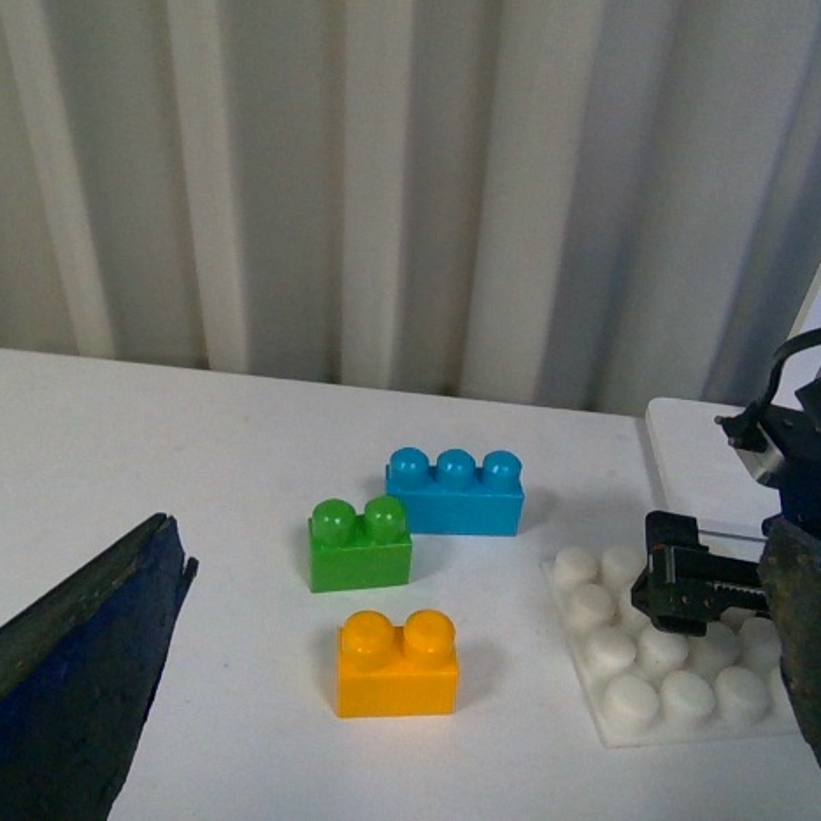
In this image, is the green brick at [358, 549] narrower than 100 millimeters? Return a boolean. true
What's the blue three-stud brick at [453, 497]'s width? 62 millimeters
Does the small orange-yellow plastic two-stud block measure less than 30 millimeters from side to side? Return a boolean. false
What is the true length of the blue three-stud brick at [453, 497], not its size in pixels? 96 millimeters
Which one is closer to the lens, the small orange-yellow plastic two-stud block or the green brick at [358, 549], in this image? the small orange-yellow plastic two-stud block
